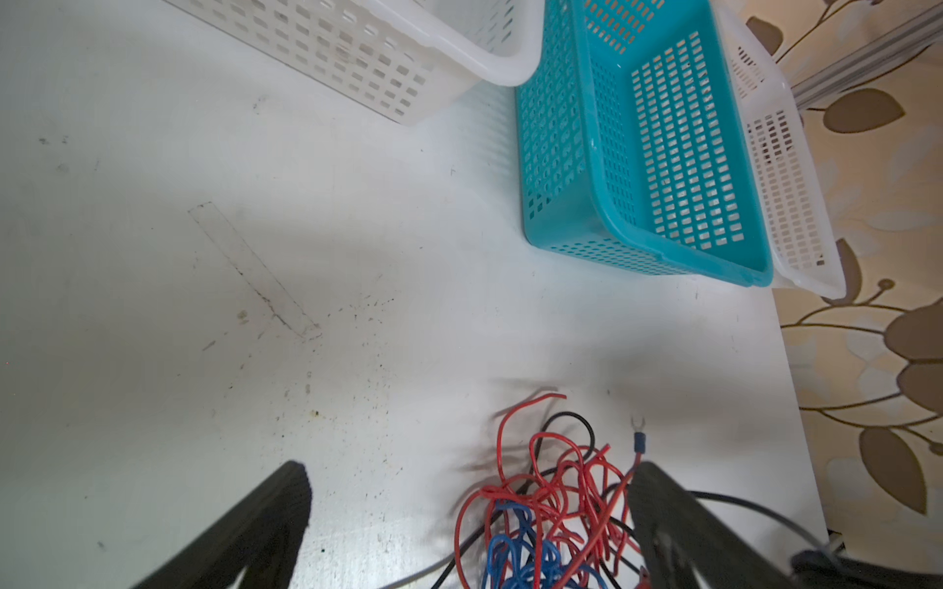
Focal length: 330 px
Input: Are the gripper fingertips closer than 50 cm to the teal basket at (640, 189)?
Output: Yep
